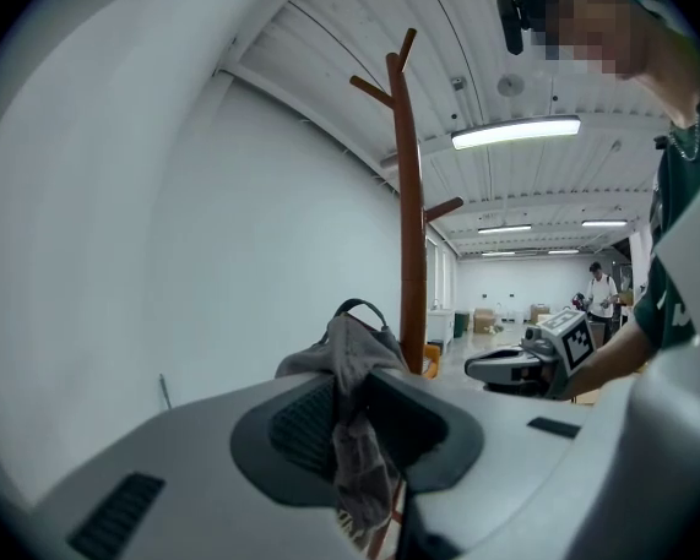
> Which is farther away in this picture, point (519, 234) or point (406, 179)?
Point (519, 234).
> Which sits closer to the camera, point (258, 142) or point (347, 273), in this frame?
Point (258, 142).
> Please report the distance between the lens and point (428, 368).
1.81 m.
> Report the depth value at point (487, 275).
4.43 m.
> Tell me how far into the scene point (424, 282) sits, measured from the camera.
0.22 m.
